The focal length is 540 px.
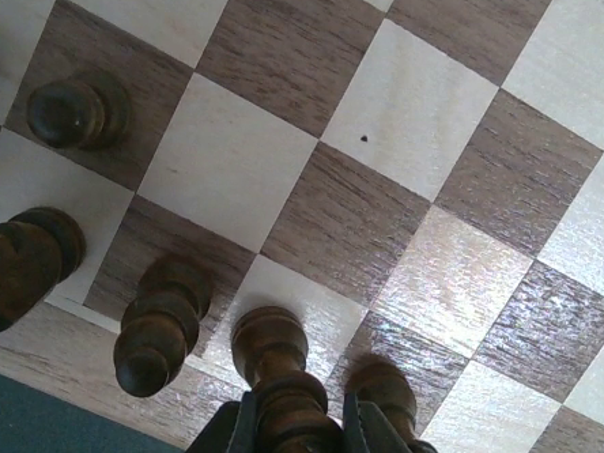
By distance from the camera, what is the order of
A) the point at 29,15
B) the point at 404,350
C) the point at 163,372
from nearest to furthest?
the point at 163,372
the point at 29,15
the point at 404,350

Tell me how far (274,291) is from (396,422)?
41 mm

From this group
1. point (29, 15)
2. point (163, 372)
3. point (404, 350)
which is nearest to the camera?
point (163, 372)

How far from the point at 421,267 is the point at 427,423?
4.4 centimetres

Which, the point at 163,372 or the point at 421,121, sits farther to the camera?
the point at 421,121

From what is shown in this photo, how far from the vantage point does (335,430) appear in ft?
0.256

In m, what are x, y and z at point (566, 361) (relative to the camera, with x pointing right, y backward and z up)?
(0.069, -0.138, -0.035)

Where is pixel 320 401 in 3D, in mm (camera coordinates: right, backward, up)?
(3, -94, -31)

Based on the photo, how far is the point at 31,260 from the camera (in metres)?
0.096

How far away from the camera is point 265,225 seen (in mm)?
123

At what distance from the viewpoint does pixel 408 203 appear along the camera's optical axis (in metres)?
0.125

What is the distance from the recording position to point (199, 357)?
129mm

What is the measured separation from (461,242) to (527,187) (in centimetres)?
2.0

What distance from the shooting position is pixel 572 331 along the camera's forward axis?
13.6 cm

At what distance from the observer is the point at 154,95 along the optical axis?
0.375 ft

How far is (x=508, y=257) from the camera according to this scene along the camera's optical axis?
130mm

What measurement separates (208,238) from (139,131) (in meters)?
0.028

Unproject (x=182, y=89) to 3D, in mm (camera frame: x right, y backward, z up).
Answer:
(-25, -115, 29)

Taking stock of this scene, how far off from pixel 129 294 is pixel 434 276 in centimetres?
7.3

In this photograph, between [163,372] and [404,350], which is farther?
[404,350]

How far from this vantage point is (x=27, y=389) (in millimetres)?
151

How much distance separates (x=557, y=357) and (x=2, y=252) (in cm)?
13.1

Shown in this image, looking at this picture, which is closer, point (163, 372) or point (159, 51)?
point (163, 372)
